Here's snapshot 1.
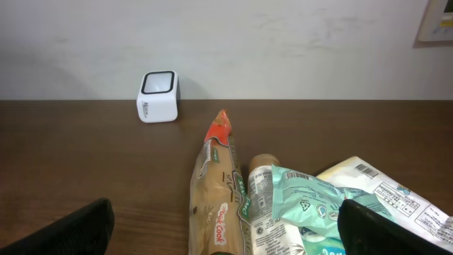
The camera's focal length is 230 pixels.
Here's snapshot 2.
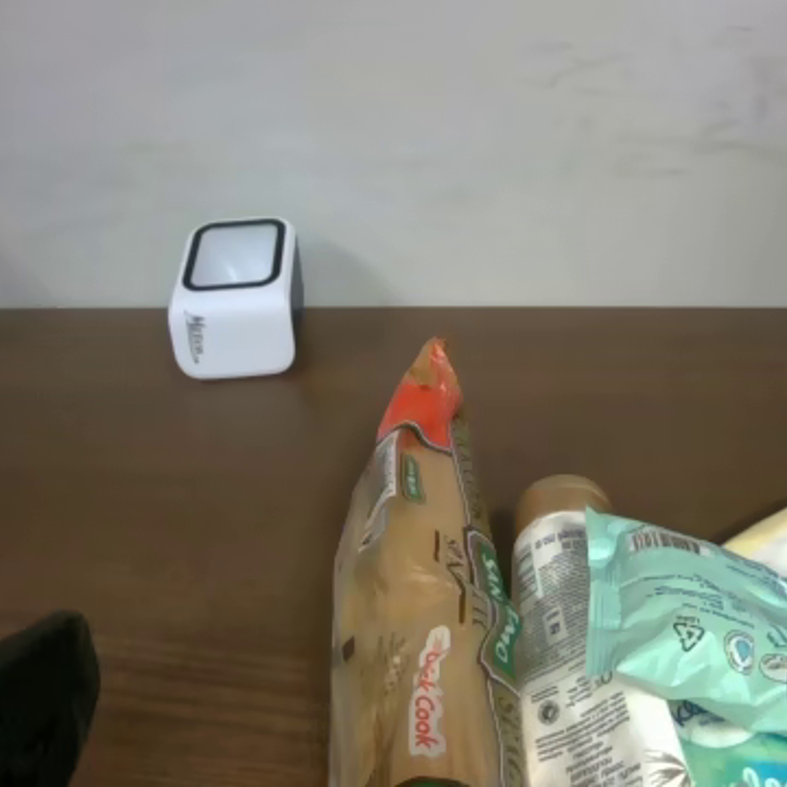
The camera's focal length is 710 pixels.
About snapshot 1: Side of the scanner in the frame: left.
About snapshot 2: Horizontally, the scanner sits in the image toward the left.
